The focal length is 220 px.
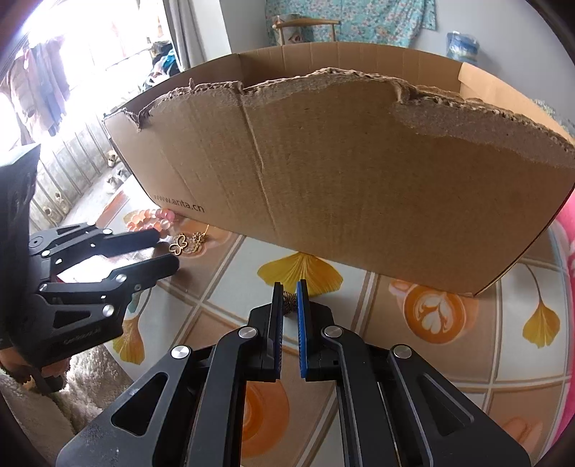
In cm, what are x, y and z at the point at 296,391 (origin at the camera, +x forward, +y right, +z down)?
(9.3, 0.1, 8.2)

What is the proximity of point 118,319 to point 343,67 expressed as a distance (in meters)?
0.32

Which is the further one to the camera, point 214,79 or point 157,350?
point 214,79

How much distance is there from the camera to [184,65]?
3.494 ft

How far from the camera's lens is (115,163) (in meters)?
1.43

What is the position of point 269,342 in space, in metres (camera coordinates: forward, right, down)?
(0.078, -0.009, 0.042)

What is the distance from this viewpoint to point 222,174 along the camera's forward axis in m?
0.11

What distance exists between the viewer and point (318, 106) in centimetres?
6.1

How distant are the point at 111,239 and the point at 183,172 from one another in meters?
0.09

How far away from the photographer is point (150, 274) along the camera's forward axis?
0.414 feet

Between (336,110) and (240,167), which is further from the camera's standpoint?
(240,167)

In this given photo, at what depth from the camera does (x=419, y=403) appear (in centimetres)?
4.1

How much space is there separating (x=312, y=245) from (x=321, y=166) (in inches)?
2.36

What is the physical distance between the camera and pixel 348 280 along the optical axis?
0.13 m

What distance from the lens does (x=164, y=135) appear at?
0.10 metres

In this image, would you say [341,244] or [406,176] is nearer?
[406,176]

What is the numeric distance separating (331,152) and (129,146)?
0.499 feet
